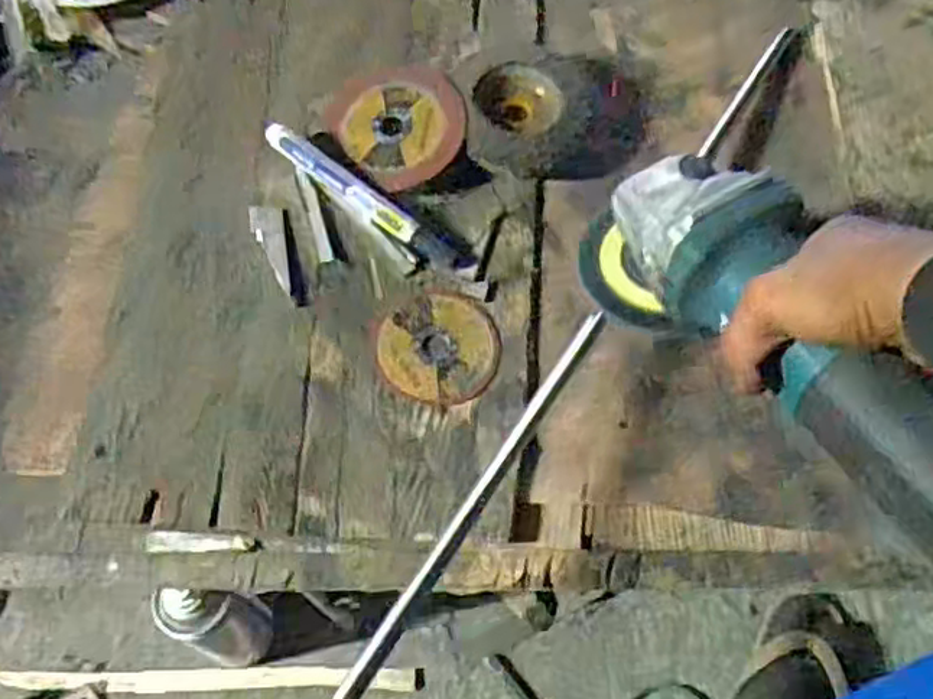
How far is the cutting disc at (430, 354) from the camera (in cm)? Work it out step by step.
Edge pixels: (375, 346), (501, 346)
True size ~ 7.4 cm
Size in the image = 501 - 375 = 126 px
Focal length ~ 920 px
Distance from the camera = focal length * true size / size in the image = 920 * 7.4 / 126 = 54.0 cm
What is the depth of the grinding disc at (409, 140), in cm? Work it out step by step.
Edge pixels: (323, 120), (468, 120)
True size ~ 9.3 cm
Size in the image = 468 - 323 = 145 px
Distance from the camera = focal length * true size / size in the image = 920 * 9.3 / 145 = 59.0 cm
